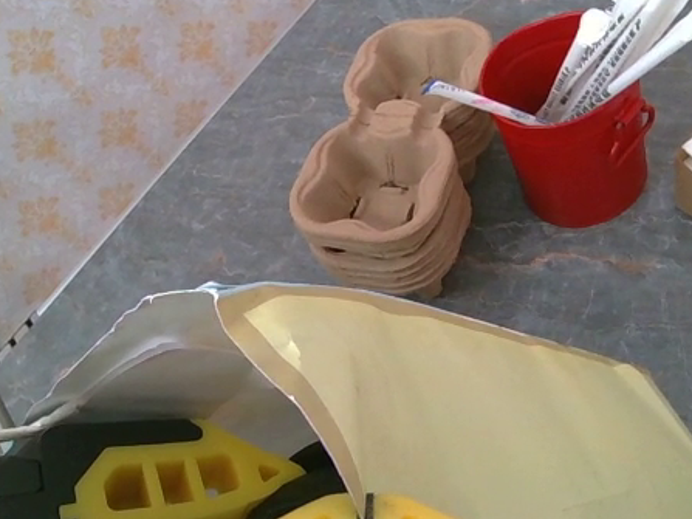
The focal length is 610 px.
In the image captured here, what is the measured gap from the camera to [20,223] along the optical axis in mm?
731

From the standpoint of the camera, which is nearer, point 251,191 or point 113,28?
point 251,191

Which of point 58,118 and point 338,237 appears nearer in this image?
point 338,237

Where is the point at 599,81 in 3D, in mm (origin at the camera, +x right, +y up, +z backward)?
(146, 102, -346)

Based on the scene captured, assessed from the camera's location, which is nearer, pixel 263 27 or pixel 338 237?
pixel 338 237

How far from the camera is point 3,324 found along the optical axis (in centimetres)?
76.9

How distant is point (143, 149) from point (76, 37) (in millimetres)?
149

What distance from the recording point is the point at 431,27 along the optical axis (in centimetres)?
47.8

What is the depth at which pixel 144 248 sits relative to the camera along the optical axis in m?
0.671

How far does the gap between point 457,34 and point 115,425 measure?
1.345ft

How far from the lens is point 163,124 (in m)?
0.790

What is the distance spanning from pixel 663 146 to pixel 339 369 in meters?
0.421

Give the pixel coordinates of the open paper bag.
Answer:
(486, 425)

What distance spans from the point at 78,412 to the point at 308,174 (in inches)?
11.76

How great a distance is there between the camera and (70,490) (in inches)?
5.17

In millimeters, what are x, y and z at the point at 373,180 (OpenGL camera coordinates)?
(21, 58, -455)

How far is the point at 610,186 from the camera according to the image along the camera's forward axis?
0.403 metres

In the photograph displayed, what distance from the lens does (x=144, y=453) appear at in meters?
0.146
